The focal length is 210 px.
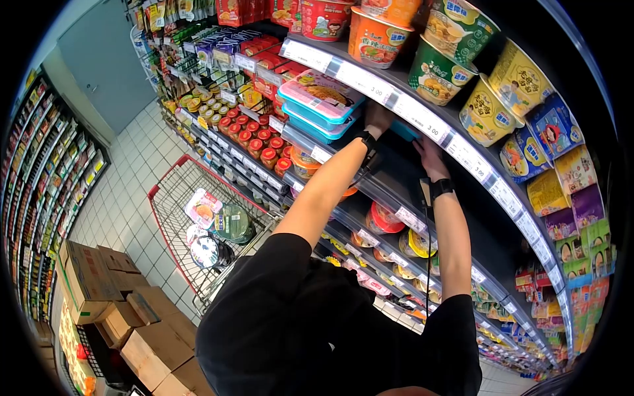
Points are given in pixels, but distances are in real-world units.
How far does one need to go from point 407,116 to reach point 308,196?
0.717ft

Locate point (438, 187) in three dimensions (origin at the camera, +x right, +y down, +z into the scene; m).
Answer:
(0.296, -0.024, 0.416)

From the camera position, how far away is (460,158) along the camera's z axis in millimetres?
272

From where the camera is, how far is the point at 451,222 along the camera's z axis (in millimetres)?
366

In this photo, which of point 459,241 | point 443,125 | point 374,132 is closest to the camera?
point 443,125

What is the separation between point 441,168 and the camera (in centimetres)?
42.4

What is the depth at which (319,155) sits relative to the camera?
55.6 centimetres

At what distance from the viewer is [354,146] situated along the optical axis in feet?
1.386

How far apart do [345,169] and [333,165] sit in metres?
0.027

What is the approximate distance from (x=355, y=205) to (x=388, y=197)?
0.947 ft

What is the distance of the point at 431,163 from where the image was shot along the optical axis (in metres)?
0.446

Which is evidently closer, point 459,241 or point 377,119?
point 459,241

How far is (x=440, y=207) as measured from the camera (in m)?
0.404

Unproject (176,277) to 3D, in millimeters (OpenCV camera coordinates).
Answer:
(-1151, 673, 1335)

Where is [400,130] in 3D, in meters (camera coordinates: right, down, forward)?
(0.268, -0.206, 0.562)

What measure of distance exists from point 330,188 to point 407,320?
174.0cm

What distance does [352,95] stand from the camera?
467 mm

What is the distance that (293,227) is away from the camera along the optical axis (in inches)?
12.47

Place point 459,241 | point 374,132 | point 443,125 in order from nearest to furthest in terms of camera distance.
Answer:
point 443,125
point 459,241
point 374,132

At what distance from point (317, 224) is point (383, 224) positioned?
0.439 metres

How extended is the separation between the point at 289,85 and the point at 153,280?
6.297 ft

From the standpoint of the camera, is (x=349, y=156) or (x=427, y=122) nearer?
(x=427, y=122)
